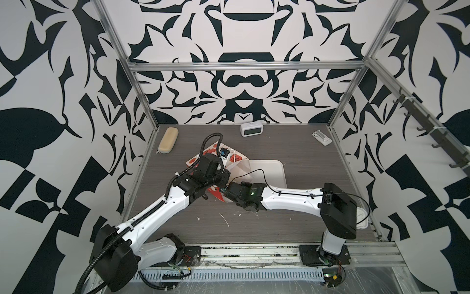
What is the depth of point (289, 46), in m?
0.893
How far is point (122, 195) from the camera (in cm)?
94.0
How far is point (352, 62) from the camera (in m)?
0.949
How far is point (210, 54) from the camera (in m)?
0.924
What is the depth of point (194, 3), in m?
0.761
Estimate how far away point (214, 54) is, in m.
0.922
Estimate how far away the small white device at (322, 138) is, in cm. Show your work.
Edges: (314, 131), (329, 144)
True span ≈ 12.0 cm
Apparent span = √((329 − 314)² + (144 − 131)²) = 20 px
Focal length ≈ 190 px
Distance = focal length × true span ÷ apparent span = 190 × 12.0 ÷ 20 = 114.0 cm
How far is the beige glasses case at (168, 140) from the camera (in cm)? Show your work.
Edges: (162, 154), (174, 127)
True span ≈ 18.6 cm
Apparent span = √((174 − 162)² + (154 − 127)²) = 30 px
Distance = focal length × true span ÷ apparent span = 190 × 18.6 ÷ 30 = 117.8 cm
